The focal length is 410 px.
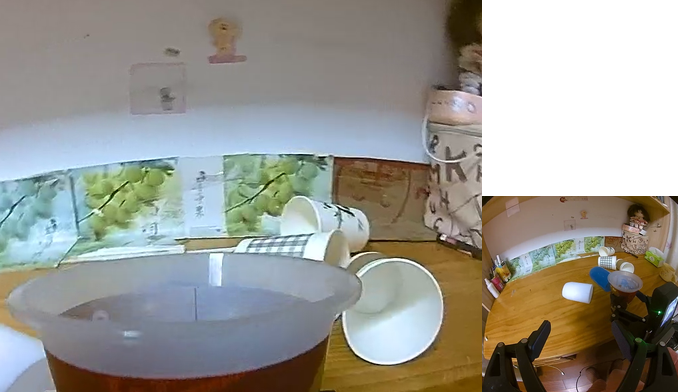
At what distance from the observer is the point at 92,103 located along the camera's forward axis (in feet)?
1.708

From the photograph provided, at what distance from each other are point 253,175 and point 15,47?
0.381 meters

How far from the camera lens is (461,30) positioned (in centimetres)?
55.1

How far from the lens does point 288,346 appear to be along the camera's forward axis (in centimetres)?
7.1

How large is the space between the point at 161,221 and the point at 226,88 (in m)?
0.205

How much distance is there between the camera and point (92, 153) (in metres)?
0.531

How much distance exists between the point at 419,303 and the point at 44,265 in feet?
1.335

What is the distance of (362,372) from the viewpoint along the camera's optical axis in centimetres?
24.1

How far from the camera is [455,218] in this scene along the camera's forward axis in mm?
524

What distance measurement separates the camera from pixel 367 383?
22.8 cm

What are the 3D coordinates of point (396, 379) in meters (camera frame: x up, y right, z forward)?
(-0.111, 0.104, 0.232)

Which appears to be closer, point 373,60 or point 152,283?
point 152,283

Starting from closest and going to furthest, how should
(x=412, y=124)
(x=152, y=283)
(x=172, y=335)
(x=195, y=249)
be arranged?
1. (x=172, y=335)
2. (x=152, y=283)
3. (x=195, y=249)
4. (x=412, y=124)

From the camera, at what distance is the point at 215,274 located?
0.129 m

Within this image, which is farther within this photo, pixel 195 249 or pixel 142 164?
pixel 142 164

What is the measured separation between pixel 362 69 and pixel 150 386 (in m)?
0.580

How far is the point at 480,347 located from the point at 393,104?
0.402 metres

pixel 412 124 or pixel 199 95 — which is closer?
pixel 199 95

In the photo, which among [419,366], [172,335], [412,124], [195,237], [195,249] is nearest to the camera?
[172,335]

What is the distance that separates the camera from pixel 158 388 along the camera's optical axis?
6.4cm

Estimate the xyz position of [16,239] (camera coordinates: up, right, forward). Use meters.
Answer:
(-0.051, -0.324, 0.531)

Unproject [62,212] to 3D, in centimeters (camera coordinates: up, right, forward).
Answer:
(-1.7, -24.8, 53.7)

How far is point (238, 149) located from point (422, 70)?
31.7 cm
